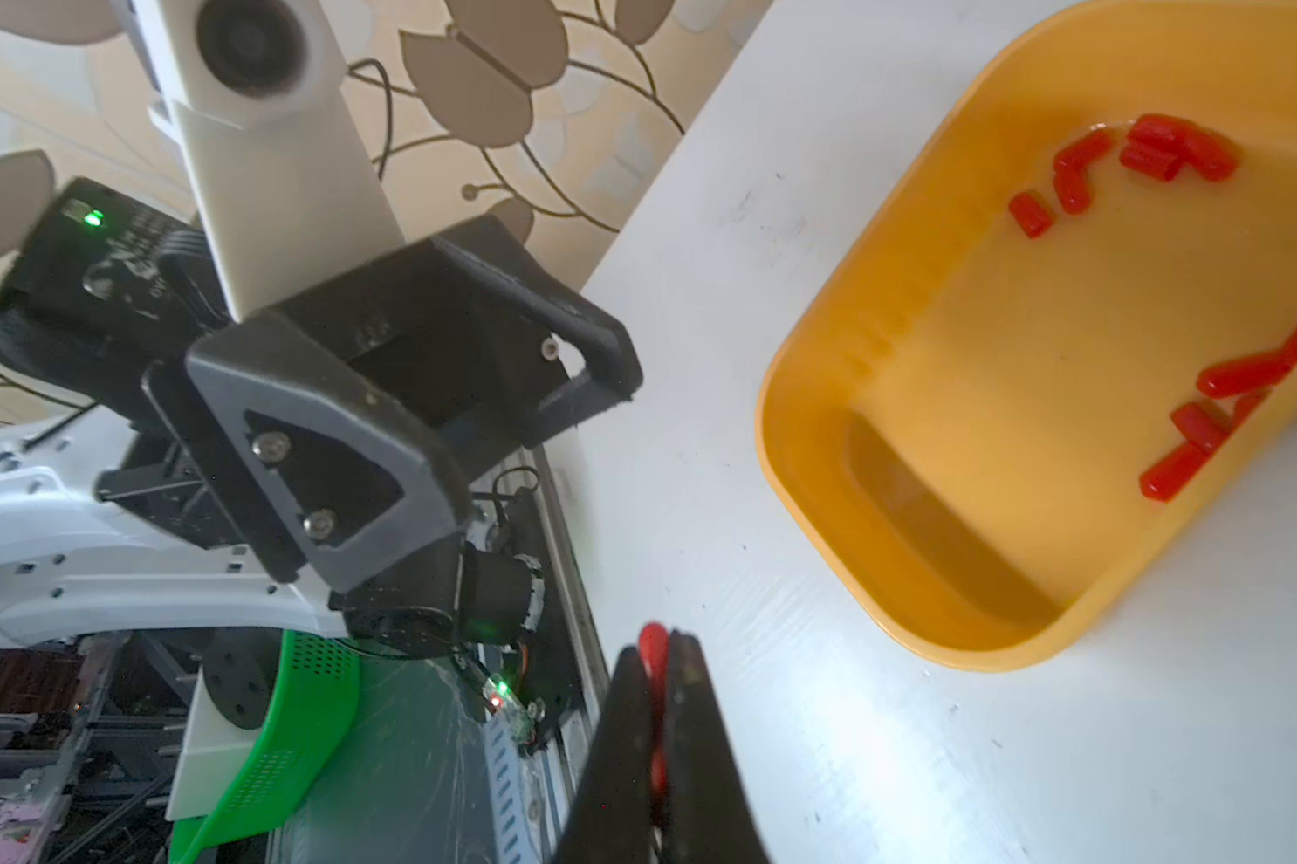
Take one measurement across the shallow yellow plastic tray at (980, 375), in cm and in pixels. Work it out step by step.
True size: about 17.1 cm
Edges: (951, 114), (1287, 422)
Size in the image = sqrt((1287 - 951)^2 + (422 - 114)^2) = 456 px
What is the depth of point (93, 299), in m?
0.205
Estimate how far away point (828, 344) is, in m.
0.310
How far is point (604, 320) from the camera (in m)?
0.165
